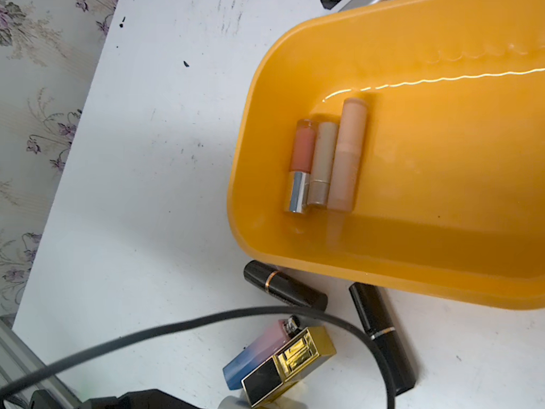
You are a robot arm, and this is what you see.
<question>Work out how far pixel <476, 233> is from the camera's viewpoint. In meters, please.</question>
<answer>0.212 metres.</answer>
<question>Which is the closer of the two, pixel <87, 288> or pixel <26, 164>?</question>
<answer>Pixel <87, 288>.</answer>
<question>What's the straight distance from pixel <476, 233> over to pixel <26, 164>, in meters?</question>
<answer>0.683 metres.</answer>
